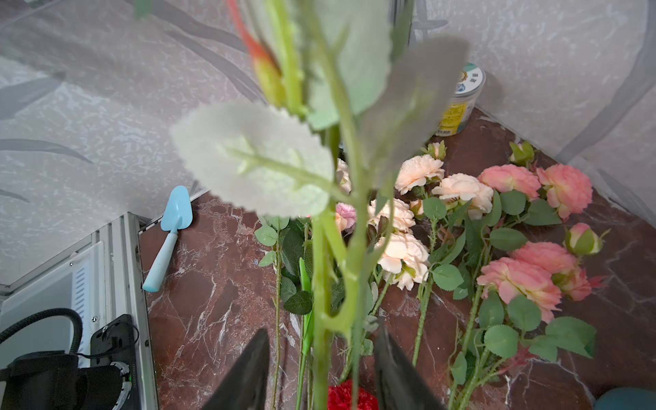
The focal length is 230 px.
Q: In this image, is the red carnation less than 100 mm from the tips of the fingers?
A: no
